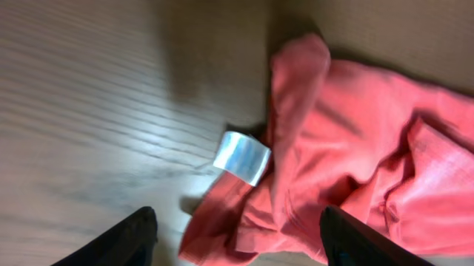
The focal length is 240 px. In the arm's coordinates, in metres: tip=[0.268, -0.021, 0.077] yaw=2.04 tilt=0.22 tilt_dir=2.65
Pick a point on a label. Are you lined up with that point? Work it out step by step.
Label: at (242, 157)
Going straight down, the gripper lands at: (216, 140)
Offset right in the picture ≈ 0.018 m
Offset up in the picture ≈ -0.010 m
Picture right, in the arm's axes = (cos(yaw), sin(yaw)) = (cos(2.04), sin(2.04)) = (-0.452, 0.892)
Picture up, in the arm's axes = (-sin(yaw), cos(yaw)) = (-0.892, -0.452)
Move = offset right × picture right + offset up × picture up = 0.018 × (-0.452, 0.892) + (-0.010) × (-0.892, -0.452) = (0.001, 0.021) m
New position = tip + move = (0.268, -0.021) + (0.001, 0.021) = (0.269, 0.000) m
Distance to move = √(0.001² + 0.021²) = 0.021 m
Lined up (within 0.02 m)? 0.021 ≥ 0.02, so no
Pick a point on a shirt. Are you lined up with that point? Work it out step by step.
Shirt: at (355, 162)
Going straight down, the gripper lands at: (216, 140)
Offset right in the picture ≈ 0.097 m
Offset up in the picture ≈ -0.011 m
Picture right, in the arm's axes = (cos(yaw), sin(yaw)) = (cos(2.04), sin(2.04)) = (-0.452, 0.892)
Picture up, in the arm's axes = (-sin(yaw), cos(yaw)) = (-0.892, -0.452)
Move = offset right × picture right + offset up × picture up = 0.097 × (-0.452, 0.892) + (-0.011) × (-0.892, -0.452) = (-0.034, 0.091) m
New position = tip + move = (0.268, -0.021) + (-0.034, 0.091) = (0.234, 0.070) m
Distance to move = √((-0.034)² + 0.091²) = 0.097 m
Lined up (within 0.02 m)? 0.097 ≥ 0.02, so no
